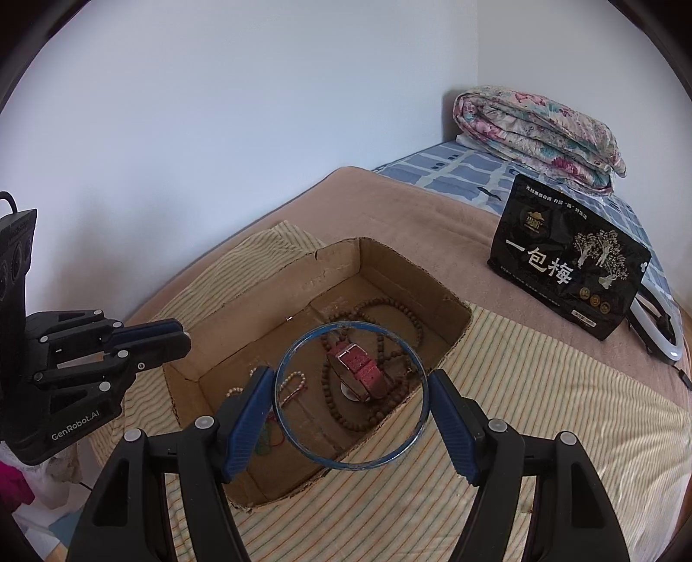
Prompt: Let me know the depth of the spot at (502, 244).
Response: ~12.7 inches.

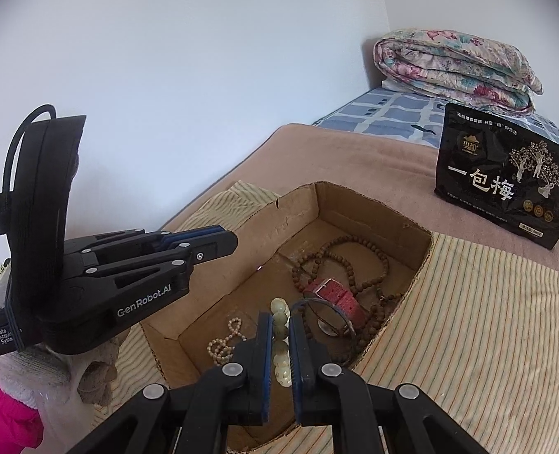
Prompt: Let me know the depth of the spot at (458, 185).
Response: ~12.1 inches.

